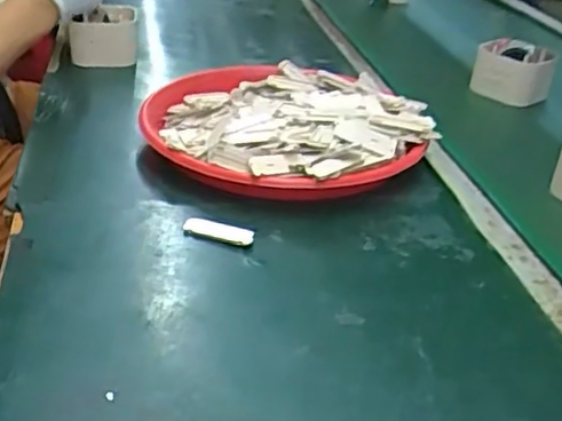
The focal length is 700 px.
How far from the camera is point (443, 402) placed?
0.451 metres

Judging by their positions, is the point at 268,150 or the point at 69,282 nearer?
the point at 69,282

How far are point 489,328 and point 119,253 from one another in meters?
0.284

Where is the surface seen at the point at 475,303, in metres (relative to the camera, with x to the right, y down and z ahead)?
(0.145, 0.070, 0.537)

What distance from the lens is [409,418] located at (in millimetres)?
436

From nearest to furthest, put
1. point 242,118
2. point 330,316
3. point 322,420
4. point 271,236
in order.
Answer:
1. point 322,420
2. point 330,316
3. point 271,236
4. point 242,118

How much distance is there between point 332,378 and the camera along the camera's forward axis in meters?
0.460

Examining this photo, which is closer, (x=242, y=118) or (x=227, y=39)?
(x=242, y=118)

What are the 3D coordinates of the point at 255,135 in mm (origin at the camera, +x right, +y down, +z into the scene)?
(-24, -71, 662)

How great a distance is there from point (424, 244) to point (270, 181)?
14.1 cm

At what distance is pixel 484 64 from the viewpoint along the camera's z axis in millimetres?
948

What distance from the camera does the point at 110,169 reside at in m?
0.686

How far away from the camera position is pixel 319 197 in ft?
2.060

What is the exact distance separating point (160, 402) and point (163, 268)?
0.138 meters

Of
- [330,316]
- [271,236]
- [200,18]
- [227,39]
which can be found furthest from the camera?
[200,18]

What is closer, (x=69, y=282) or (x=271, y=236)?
(x=69, y=282)

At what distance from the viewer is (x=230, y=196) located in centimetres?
64.3

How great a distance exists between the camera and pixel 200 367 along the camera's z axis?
45.4 centimetres

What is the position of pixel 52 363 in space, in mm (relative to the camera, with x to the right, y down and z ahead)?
(-148, 99, 448)

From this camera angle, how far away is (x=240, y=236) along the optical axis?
22.84 inches

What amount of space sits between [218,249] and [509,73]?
21.61 inches

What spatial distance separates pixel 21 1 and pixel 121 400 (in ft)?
1.927

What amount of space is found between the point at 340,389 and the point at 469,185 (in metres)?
0.341
